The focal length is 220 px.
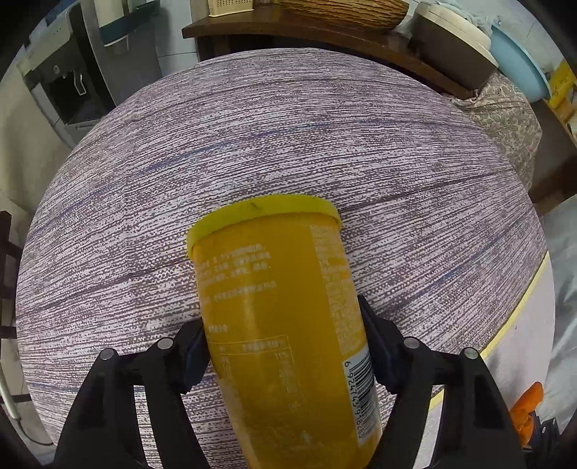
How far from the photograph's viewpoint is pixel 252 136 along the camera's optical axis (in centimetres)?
15.9

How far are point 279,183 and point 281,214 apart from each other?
78mm

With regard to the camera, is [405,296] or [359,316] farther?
[405,296]

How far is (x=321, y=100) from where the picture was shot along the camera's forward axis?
18.4 centimetres

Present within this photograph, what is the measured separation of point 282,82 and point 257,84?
28mm

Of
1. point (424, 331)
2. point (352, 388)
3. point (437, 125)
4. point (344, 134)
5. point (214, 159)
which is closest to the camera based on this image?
point (352, 388)

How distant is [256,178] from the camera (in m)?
0.146

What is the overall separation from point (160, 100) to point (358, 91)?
0.711ft

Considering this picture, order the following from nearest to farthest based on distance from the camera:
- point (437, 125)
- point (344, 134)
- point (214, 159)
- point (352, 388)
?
point (352, 388) → point (214, 159) → point (344, 134) → point (437, 125)

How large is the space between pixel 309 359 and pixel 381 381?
3.7 centimetres

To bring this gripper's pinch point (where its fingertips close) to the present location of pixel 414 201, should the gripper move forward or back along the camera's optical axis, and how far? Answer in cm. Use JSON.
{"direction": "forward", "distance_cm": 2.5}

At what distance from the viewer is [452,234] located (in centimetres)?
15.1

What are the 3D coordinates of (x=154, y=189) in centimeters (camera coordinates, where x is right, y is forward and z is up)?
(-9.8, 13.6, 3.8)

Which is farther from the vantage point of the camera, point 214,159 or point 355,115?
point 355,115

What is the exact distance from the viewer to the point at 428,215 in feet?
0.503

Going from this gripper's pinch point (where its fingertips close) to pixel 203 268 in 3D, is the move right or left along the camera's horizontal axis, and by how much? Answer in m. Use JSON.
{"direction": "left", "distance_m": 0.033}

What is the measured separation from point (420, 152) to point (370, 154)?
0.064 m

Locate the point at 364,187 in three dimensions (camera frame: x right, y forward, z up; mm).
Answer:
(55, 154, 40)

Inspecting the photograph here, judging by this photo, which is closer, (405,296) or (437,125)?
(405,296)

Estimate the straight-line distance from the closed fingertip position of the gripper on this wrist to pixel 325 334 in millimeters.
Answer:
64

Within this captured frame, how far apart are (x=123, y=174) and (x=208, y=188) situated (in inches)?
3.29

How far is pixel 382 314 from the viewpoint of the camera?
0.410ft

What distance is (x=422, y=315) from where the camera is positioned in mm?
127

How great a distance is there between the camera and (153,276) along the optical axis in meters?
0.117

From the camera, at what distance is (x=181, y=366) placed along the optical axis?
69mm

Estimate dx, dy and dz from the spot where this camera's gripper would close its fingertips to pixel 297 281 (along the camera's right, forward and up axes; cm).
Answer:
(0.3, -6.0, 2.2)

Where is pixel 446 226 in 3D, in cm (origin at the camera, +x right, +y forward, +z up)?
(13.3, 15.3, 1.3)
